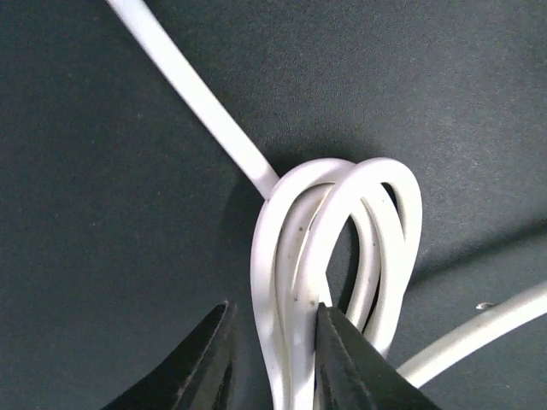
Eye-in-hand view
Between the spot at (337, 305) and the spot at (348, 143), how far is it? Report lengths in inches. Tell me briefly.
Answer: Estimated: 2.2 inches.
how about the spot at (467, 236), is it farther than 7 inches from the camera
Reply YES or NO.
Answer: NO
Given the spot at (435, 91) and the spot at (337, 305), return the one farther from the camera. Tell me briefly.
Answer: The spot at (337, 305) is further.
What's the straight distance from the spot at (96, 87) over to the spot at (467, 236)? Report lengths in inches. Tell me briefly.
Answer: approx 5.0 inches
From this vantage point, how far off is the spot at (96, 87)? Report lengths in inches. Tell me briefly.
Answer: I'd say 3.8 inches.
please estimate depth for the spot at (11, 215)
Report lengths in inches. Tell me briefly.
Answer: Roughly 4.4 inches.
Taking 5.4 inches as the threshold, is the spot at (180, 151) beyond it from the camera? Reply YES or NO.
Answer: NO
From the camera, how far is the spot at (348, 143)? Report lengths in inches. Tell me briefly.
Answer: It's roughly 4.0 inches from the lens.
